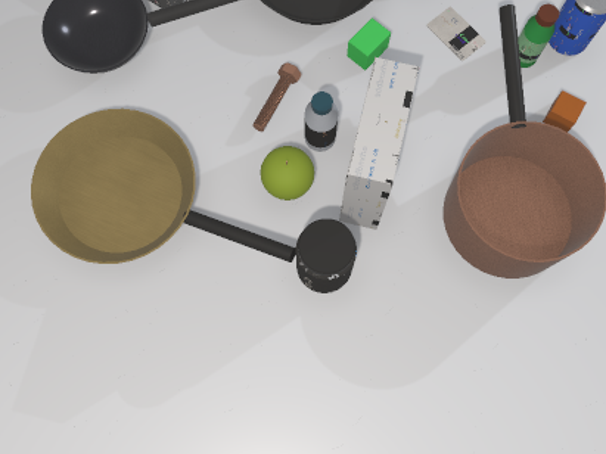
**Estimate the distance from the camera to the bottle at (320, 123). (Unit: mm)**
Somewhere near 979 mm.

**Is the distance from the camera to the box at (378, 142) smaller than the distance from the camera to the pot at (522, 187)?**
Yes

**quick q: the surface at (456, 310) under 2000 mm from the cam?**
Yes

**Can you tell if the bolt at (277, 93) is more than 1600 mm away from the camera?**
No

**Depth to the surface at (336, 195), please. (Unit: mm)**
Estimated at 1047 mm.

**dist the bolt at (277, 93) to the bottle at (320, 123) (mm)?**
Roughly 125 mm in a straight line.

